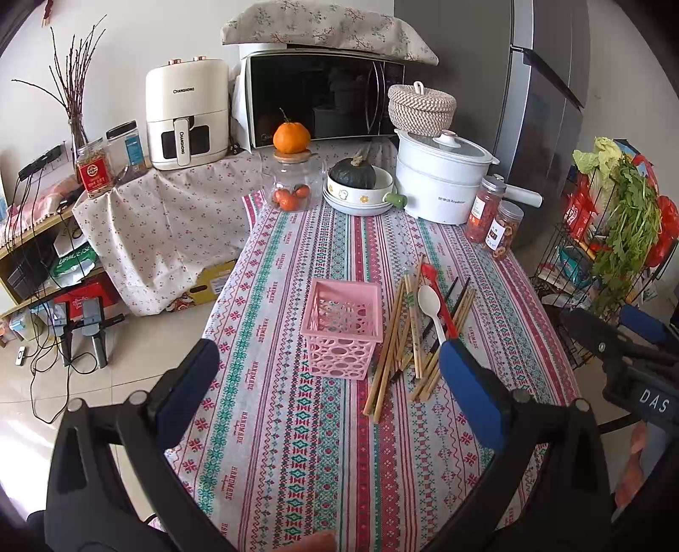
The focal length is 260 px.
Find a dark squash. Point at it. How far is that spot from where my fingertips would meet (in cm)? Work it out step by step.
Where the fingertips would meet: at (327, 335), depth ≈ 13.1 cm
Dark squash: at (354, 171), depth ≈ 52.4 cm
Ahead = object depth - fingertip depth = 52.4 - 13.1 = 39.3 cm
Right of the fingertips ≈ 5.7 cm
Down from the fingertips ≈ -23.7 cm
Total distance = √(ahead² + right² + down²) = √(39.3² + 5.7² + (-23.7)²) = 46.2 cm
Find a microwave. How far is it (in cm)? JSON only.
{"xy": [333, 92], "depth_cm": 57.0}
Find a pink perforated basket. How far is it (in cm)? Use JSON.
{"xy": [343, 313], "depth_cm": 31.4}
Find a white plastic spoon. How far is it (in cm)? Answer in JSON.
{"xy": [427, 297], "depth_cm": 38.5}
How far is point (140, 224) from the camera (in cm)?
56.6
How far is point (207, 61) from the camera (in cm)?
43.3
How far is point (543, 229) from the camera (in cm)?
106.9
